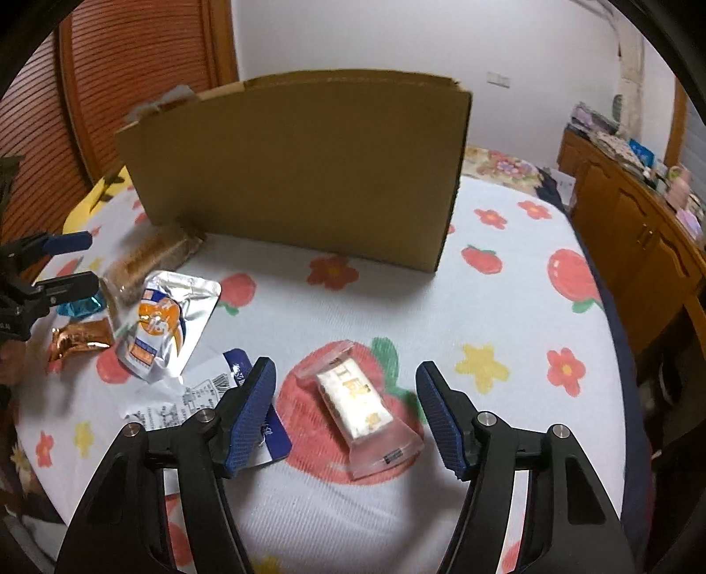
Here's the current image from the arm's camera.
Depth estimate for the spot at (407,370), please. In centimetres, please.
approx. 13.7 cm
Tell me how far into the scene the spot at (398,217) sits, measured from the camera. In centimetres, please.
approx. 15.7 cm
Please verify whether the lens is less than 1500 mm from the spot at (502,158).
yep
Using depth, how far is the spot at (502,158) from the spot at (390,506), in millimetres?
approx. 1349 mm
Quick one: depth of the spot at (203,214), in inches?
approx. 8.2 in
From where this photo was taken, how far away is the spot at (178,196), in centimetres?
approx. 19.8 cm
